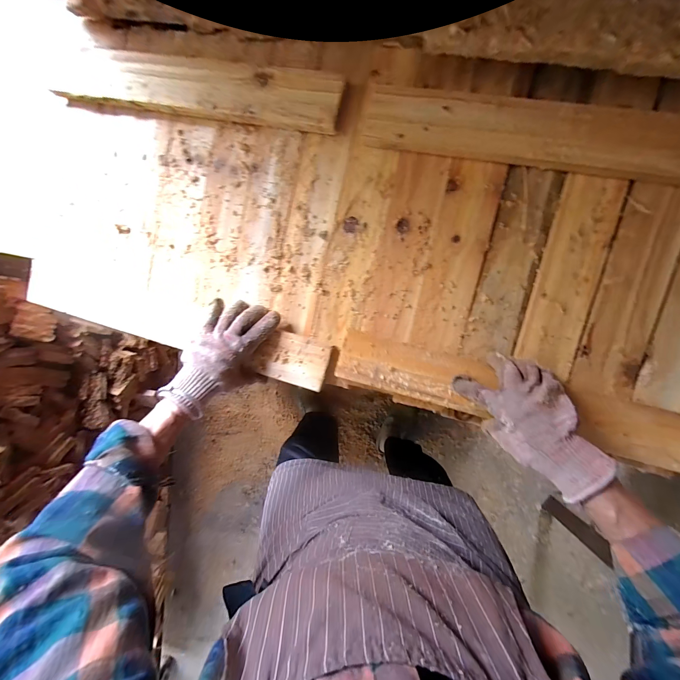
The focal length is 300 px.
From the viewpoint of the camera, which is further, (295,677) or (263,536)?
(263,536)

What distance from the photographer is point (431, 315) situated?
424 millimetres

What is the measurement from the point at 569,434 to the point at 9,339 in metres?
0.957

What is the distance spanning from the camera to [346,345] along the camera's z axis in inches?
16.76

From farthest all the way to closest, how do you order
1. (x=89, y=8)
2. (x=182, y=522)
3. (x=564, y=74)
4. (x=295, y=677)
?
1. (x=182, y=522)
2. (x=89, y=8)
3. (x=564, y=74)
4. (x=295, y=677)

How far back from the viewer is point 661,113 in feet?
1.155

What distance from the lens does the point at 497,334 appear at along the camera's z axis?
41.3cm

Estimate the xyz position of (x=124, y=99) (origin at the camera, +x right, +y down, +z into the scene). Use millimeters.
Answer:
(-337, -376, 463)

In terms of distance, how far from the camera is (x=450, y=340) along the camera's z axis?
423mm

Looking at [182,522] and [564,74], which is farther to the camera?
[182,522]

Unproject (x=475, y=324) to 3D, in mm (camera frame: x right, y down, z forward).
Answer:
(191, -22, 418)

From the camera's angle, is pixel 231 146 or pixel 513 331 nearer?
pixel 513 331

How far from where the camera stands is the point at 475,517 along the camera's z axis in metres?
0.518

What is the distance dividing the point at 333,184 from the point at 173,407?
0.377 meters

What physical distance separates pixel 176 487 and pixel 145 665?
123.4 cm

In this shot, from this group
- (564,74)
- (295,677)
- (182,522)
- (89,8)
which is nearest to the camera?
(295,677)

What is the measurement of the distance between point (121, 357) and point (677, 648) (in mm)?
1068

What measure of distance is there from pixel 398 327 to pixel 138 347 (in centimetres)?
77.6

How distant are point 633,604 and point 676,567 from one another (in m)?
0.052

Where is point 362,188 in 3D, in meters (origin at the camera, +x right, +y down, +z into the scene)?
(0.033, -0.220, 0.431)

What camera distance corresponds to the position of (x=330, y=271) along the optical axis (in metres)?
0.444

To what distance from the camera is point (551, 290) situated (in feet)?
1.311

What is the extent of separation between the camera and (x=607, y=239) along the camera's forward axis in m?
0.385
